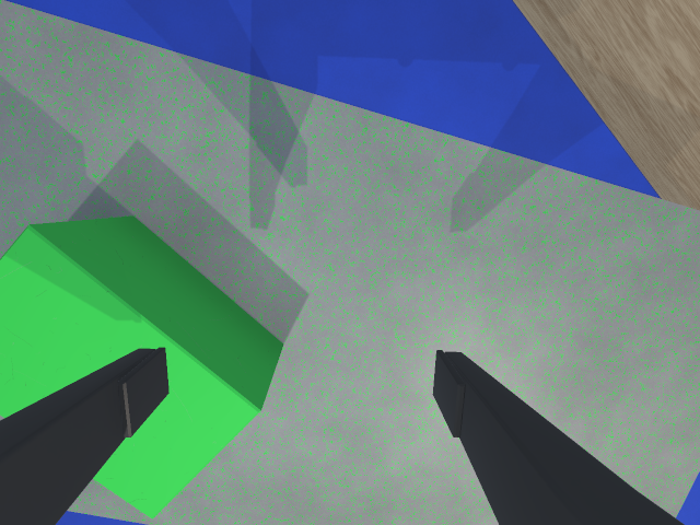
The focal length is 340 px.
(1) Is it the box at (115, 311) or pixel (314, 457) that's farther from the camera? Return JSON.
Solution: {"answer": "pixel (314, 457)"}
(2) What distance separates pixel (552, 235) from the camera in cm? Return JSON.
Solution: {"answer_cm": 18.8}
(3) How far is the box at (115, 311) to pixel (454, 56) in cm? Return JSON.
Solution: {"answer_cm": 18.8}
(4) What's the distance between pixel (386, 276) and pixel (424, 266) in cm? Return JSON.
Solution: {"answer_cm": 2.2}
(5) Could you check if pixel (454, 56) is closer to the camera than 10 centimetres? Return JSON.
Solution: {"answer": false}
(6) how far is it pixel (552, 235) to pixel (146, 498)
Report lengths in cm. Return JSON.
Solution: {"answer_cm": 22.9}
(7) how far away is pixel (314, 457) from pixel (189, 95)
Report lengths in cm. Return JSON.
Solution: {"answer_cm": 21.3}
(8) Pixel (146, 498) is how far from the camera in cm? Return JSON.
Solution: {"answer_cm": 13.5}
